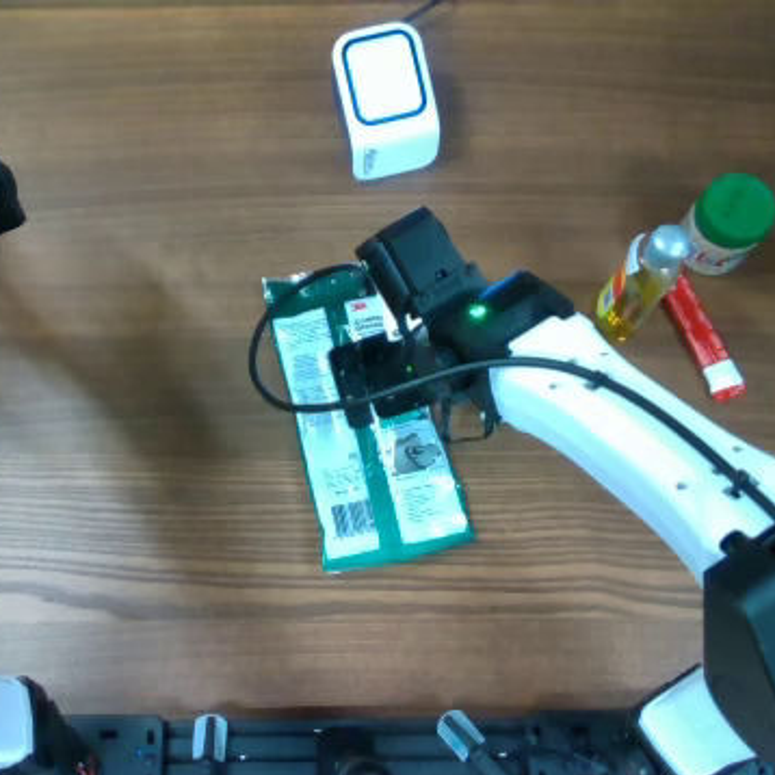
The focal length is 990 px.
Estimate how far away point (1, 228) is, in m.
0.778
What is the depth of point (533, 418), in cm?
56.5
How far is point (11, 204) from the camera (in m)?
0.772
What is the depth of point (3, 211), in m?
0.774
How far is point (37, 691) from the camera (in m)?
0.716
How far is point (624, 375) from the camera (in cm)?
52.7
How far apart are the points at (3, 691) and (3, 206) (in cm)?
36.4
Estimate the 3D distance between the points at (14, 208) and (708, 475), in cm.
54.8
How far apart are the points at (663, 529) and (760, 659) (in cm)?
8.6
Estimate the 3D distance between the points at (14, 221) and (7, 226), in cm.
0.6
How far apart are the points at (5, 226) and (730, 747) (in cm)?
62.1
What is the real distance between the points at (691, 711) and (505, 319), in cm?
26.1
